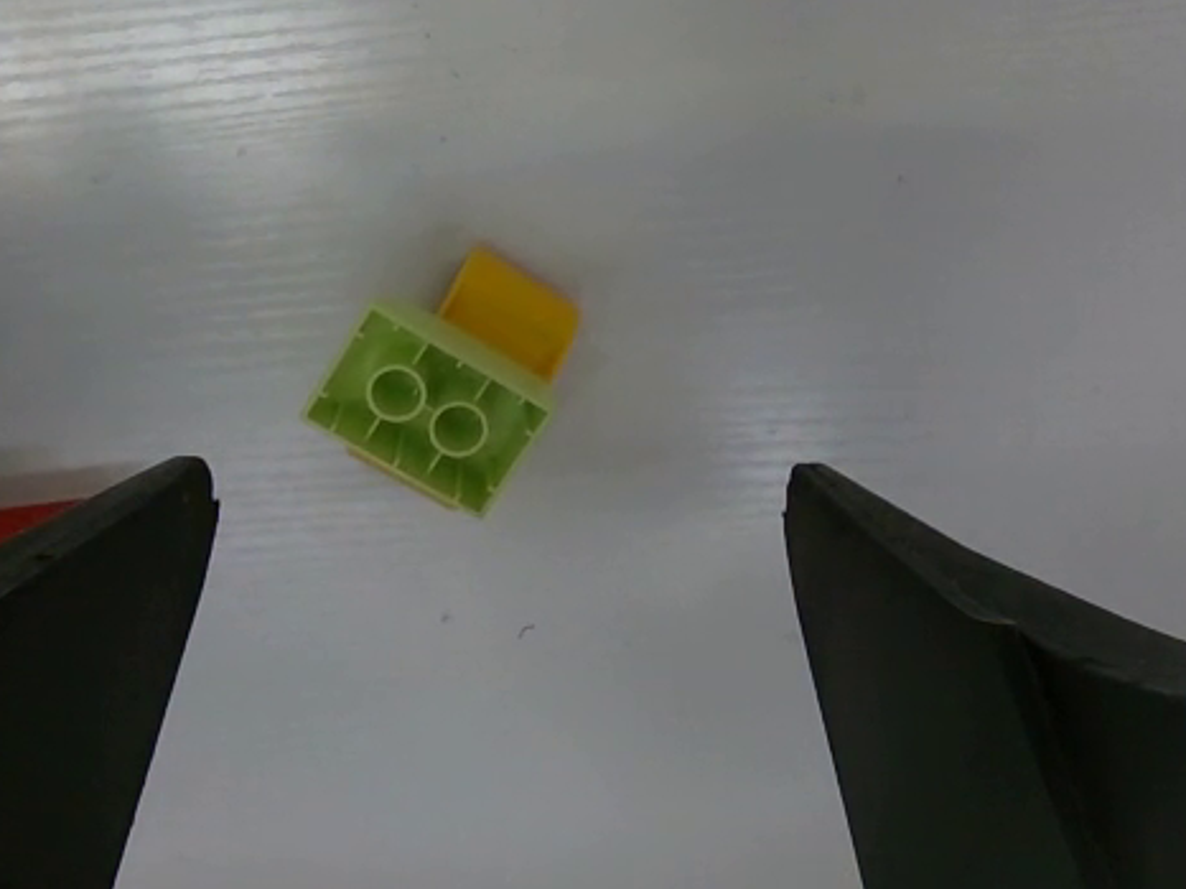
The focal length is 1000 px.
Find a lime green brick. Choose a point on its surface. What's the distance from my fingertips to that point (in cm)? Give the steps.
Where the fingertips would meet: pixel (494, 485), depth ~ 14.9 cm
Lime green brick: pixel (428, 403), depth ~ 22.3 cm
Ahead = object depth - fingertip depth = 22.3 - 14.9 = 7.4 cm
Right of the fingertips ~ -1.8 cm
Down from the fingertips ~ -0.9 cm
Total distance = sqrt(ahead**2 + right**2 + down**2) = sqrt(7.4**2 + (-1.8)**2 + (-0.9)**2) = 7.7 cm
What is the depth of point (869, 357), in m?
0.265
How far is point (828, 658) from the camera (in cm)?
12.7
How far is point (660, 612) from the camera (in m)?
0.284
